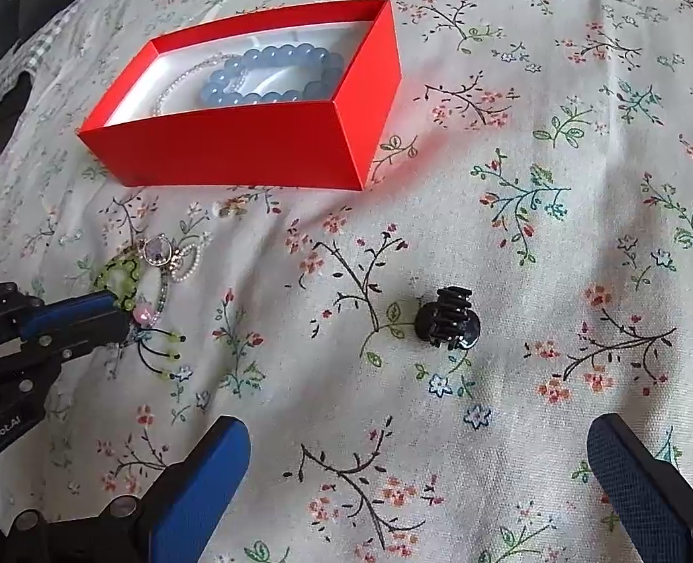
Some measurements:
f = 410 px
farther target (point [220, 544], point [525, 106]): point [525, 106]
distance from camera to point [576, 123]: 17.5 cm
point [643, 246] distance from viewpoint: 14.1 cm
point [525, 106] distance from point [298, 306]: 15.3 cm
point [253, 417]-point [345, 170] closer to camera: point [253, 417]
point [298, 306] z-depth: 17.4 cm
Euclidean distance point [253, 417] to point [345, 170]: 11.5 cm
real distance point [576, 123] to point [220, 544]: 25.8 cm
